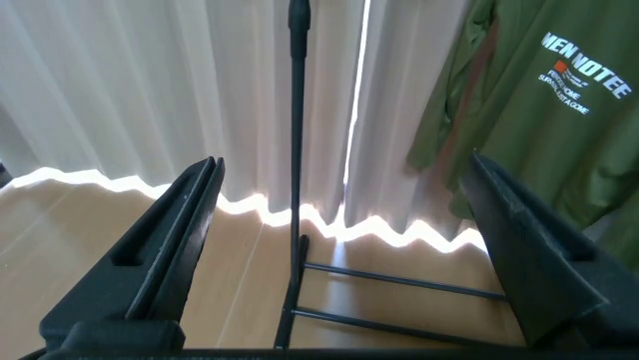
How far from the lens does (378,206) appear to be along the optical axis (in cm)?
117.8

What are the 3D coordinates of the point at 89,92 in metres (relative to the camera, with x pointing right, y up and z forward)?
(-0.751, 0.291, 1.055)

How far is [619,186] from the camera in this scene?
19.56 inches

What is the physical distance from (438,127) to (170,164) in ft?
3.109

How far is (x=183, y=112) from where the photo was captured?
1054 mm

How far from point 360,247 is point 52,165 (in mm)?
1314

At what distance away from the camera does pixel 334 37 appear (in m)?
0.817

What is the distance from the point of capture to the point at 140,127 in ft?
3.678

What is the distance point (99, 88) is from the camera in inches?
40.64

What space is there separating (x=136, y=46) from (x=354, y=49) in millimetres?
620

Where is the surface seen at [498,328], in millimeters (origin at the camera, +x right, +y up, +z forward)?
(534, -433, 936)

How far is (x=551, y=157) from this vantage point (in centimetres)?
57.0

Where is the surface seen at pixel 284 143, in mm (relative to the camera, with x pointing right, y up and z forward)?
(-103, 117, 1021)

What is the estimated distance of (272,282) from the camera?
1.026 m

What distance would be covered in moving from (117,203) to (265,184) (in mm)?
575

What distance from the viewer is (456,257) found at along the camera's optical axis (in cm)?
111.8

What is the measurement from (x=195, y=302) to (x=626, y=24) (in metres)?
1.112

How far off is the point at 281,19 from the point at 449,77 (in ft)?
1.384
